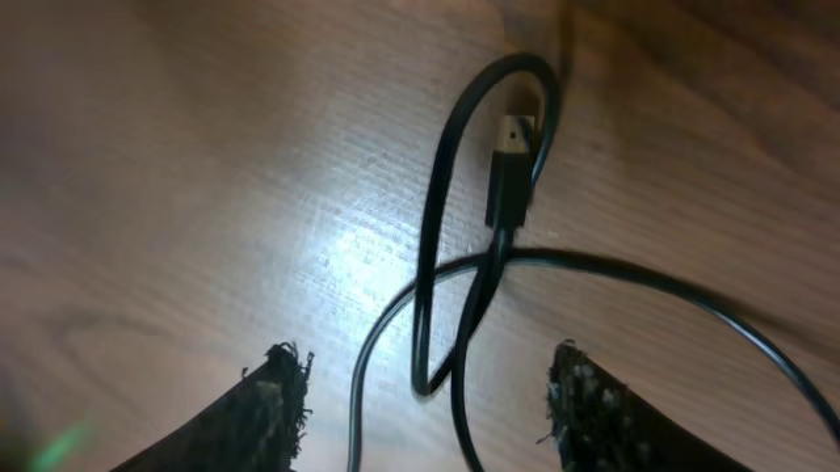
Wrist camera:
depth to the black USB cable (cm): 15
